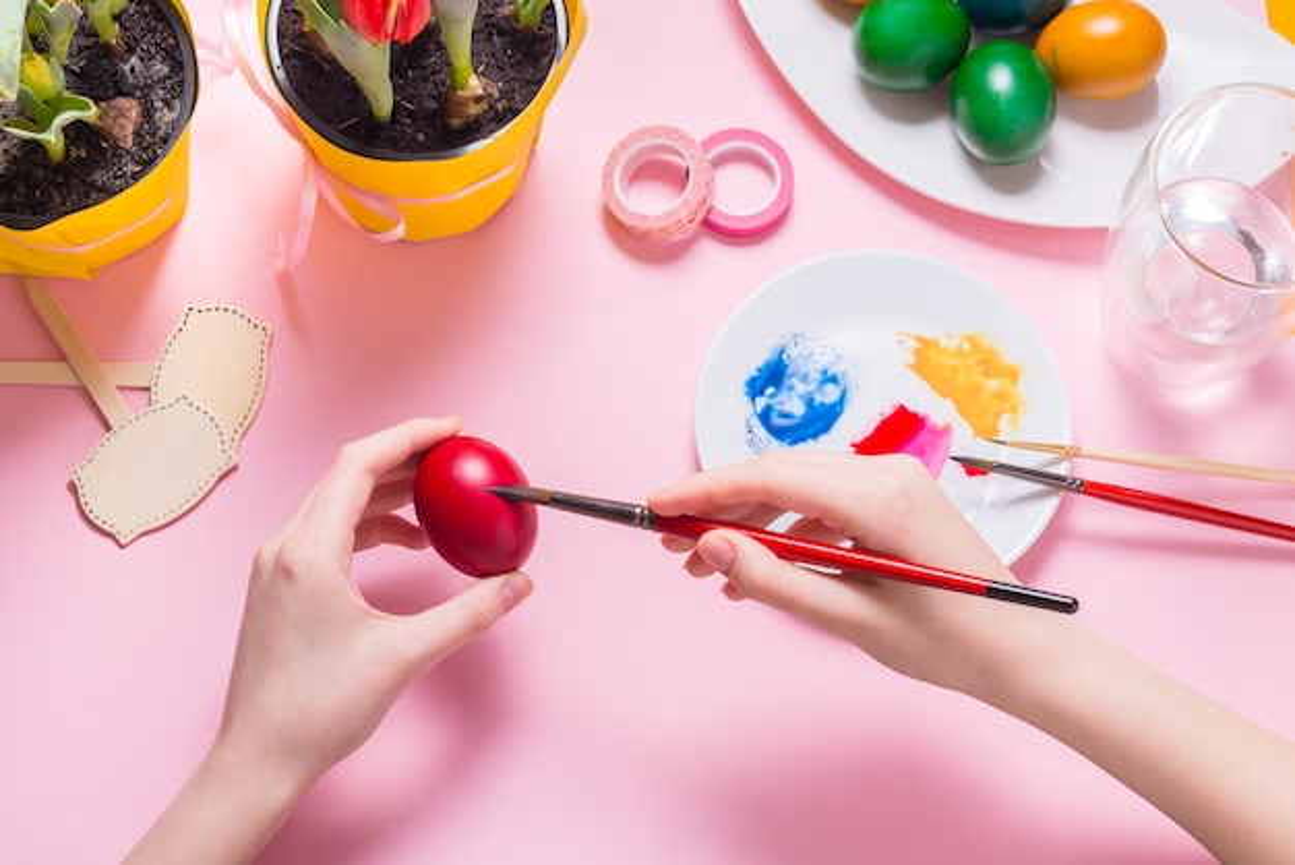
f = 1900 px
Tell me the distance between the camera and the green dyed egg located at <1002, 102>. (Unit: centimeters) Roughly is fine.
roughly 80 centimeters
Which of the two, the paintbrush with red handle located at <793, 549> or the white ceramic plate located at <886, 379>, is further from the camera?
the white ceramic plate
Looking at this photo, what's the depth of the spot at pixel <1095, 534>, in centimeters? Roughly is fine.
roughly 81 centimeters
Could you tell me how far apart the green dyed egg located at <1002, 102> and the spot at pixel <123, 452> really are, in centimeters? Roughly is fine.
roughly 40 centimeters
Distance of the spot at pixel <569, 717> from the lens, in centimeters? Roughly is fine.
roughly 79 centimeters
